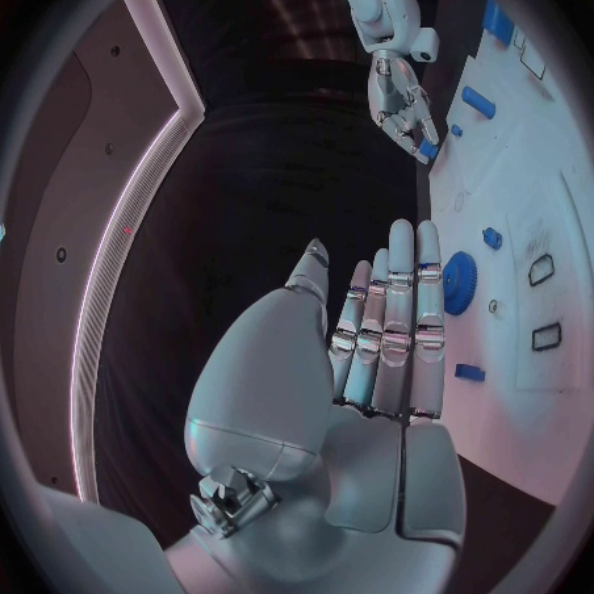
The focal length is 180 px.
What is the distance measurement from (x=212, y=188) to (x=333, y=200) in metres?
0.616

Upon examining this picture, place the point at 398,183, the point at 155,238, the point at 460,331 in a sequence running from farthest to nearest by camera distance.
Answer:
the point at 155,238 > the point at 398,183 > the point at 460,331

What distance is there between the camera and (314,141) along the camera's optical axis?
2.491 feet

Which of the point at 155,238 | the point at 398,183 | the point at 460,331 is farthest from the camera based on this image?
the point at 155,238

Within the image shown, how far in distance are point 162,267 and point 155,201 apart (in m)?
0.463

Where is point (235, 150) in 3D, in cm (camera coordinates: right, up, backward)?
(-34.7, 65.1, -83.6)

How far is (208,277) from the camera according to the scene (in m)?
0.706

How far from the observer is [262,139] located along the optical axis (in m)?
0.818

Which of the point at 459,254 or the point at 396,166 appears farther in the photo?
the point at 396,166

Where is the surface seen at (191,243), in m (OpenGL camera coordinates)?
(-0.508, 0.204, -0.759)

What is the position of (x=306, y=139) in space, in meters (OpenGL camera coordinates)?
(0.042, 0.636, -0.768)

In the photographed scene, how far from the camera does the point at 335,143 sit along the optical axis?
738mm

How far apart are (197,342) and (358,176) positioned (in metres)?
0.883

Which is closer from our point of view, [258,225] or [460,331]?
[460,331]

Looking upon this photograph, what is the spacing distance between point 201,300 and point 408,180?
3.295ft

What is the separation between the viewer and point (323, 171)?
0.715 metres

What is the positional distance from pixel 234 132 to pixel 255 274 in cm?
79.9

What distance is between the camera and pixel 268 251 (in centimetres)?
68.1

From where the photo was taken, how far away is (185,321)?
689 millimetres

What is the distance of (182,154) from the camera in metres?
0.950

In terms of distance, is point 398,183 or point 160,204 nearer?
point 398,183

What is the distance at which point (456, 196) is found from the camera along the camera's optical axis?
0.177 meters

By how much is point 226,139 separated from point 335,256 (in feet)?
2.928
